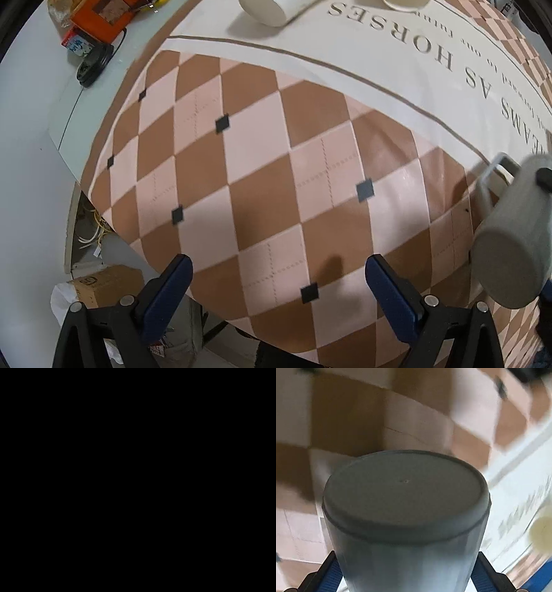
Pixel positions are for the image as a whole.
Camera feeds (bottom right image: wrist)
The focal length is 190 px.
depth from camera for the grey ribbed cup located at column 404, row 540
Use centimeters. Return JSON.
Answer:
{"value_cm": 6}
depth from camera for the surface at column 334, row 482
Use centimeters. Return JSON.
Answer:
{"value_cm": 9}
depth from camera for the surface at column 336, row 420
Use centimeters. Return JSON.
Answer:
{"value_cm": 10}
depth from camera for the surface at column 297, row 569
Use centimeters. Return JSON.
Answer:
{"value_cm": 13}
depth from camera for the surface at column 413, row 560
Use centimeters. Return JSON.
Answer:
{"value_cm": 7}
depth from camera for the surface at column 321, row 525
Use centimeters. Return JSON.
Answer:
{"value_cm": 12}
